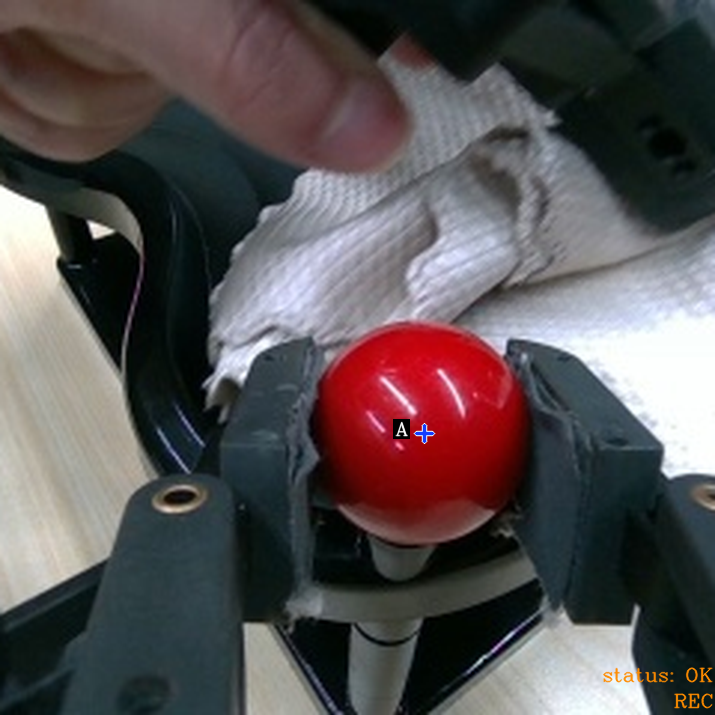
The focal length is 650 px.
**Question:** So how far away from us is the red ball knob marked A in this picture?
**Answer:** About 7.4 centimeters

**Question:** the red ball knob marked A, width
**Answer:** About 2.6 centimeters

